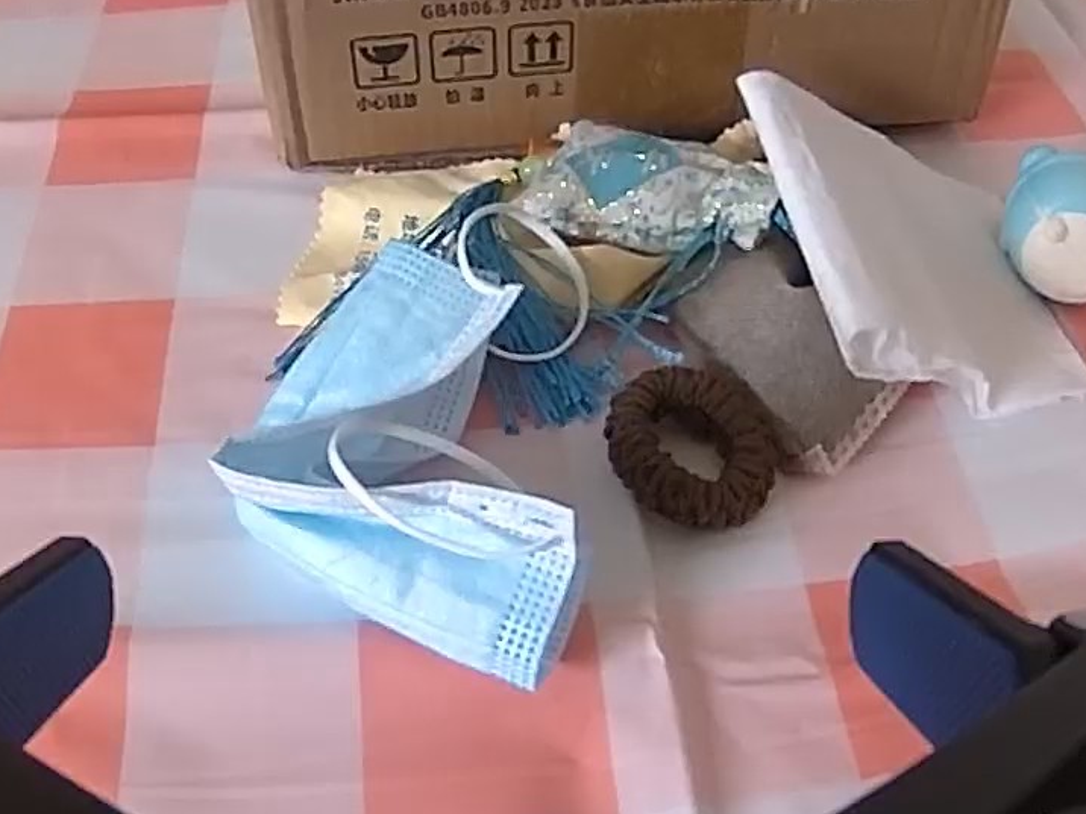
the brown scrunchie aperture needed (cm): 4.4
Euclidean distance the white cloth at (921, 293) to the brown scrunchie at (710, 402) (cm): 6.5
